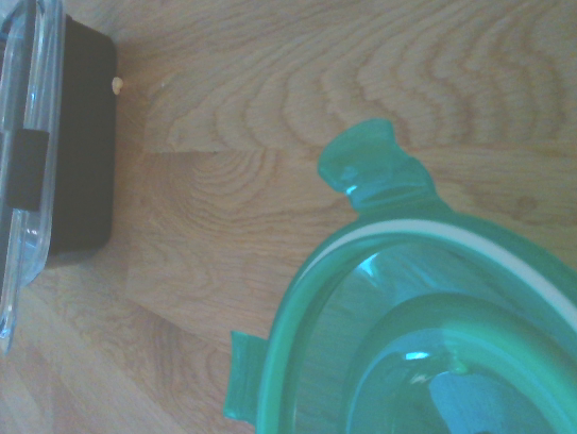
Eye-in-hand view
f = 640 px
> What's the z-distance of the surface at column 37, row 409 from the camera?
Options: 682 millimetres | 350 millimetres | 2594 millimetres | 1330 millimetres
682 millimetres
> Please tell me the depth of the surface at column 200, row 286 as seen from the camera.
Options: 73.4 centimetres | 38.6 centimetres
38.6 centimetres
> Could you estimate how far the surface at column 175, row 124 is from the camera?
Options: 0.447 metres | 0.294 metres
0.447 metres
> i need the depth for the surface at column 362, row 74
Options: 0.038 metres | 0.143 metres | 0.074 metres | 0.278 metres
0.278 metres
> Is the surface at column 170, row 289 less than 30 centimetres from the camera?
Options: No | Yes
No
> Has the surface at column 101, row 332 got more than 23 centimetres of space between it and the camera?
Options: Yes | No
Yes
